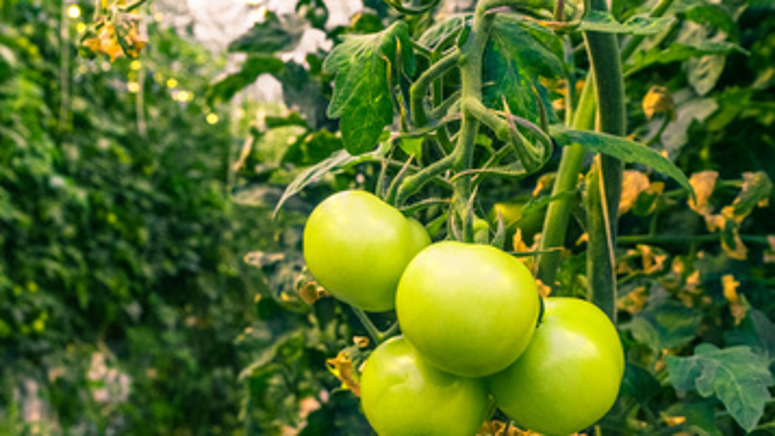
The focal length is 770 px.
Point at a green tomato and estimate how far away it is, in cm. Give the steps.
Position in the image: (467, 306)
Edge pixels: (400, 280), (530, 335)
Span in the image = √((530 - 400)² + (335 - 280)²) = 141 px
Real span ≈ 6.4 cm
Depth = focal length × real span / span in the image = 770 × 6.4 / 141 = 35.0 cm
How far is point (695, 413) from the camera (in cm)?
58.9
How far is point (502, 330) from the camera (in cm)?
34.9
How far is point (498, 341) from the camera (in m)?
0.349
